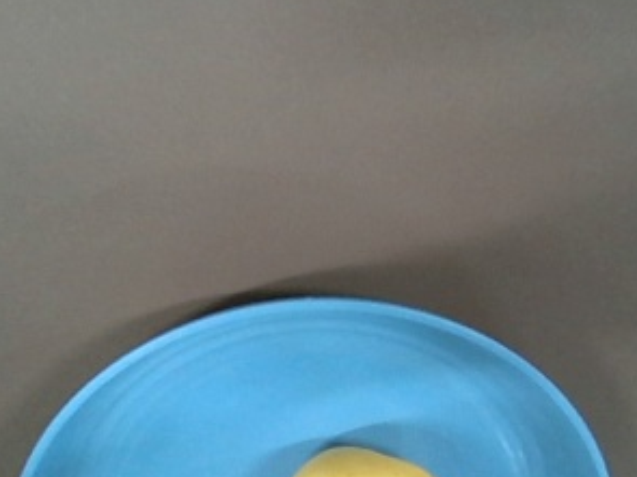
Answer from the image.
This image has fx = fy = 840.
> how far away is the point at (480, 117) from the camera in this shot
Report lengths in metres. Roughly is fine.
0.24 m
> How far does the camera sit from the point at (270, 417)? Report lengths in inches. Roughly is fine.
10 in
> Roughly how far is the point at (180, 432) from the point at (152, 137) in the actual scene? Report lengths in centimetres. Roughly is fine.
9 cm
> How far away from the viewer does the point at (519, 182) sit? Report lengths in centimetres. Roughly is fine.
25 cm
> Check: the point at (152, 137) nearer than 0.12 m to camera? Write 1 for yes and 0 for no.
0
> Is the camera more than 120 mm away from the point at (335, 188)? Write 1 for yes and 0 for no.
1
